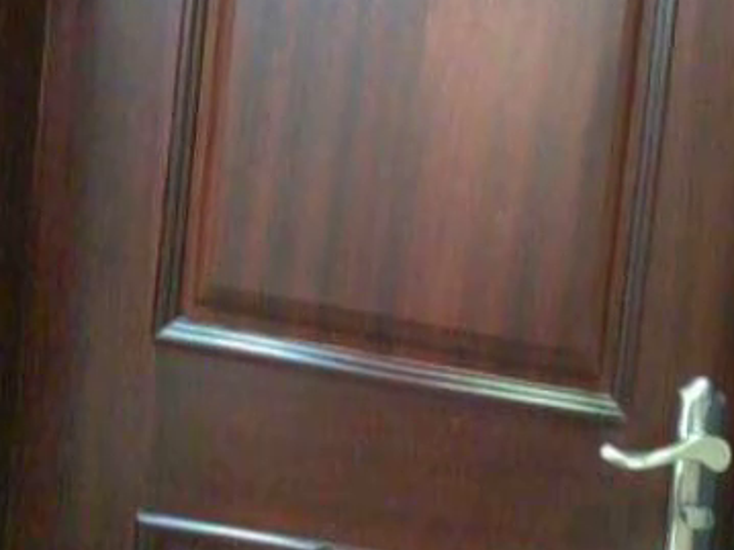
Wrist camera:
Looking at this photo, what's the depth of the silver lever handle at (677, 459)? It's roughly 536 millimetres from the lens.
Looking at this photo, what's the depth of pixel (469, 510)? It's roughly 600 millimetres from the lens.
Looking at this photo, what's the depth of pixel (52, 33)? It's roughly 646 millimetres from the lens.
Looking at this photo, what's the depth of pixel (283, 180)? It's roughly 629 millimetres from the lens.
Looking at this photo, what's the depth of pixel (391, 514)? It's roughly 608 millimetres from the lens.
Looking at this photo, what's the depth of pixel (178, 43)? It's roughly 641 millimetres from the lens.
